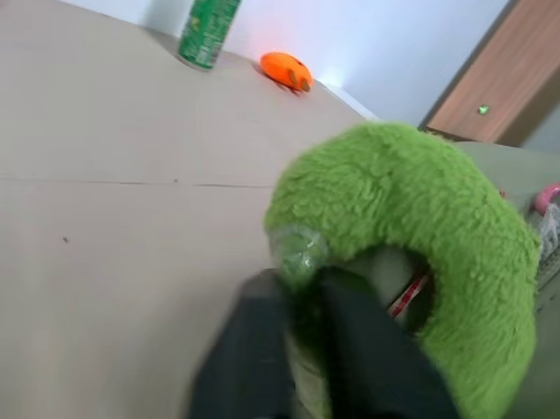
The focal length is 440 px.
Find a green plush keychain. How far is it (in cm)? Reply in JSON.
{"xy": [385, 183], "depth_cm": 9.5}
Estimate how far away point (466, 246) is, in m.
0.09
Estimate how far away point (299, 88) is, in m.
0.72
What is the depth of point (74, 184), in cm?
26.3
